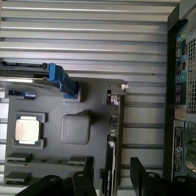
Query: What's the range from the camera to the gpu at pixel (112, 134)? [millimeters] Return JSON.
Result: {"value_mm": 231}
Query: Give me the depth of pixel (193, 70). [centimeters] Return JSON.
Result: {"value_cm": 23.5}
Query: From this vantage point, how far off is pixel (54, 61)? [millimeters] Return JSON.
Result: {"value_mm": 314}
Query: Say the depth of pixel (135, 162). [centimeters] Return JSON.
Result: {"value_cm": 12.4}
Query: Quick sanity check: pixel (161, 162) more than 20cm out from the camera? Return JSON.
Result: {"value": true}
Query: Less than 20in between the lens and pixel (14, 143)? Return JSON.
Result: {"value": true}
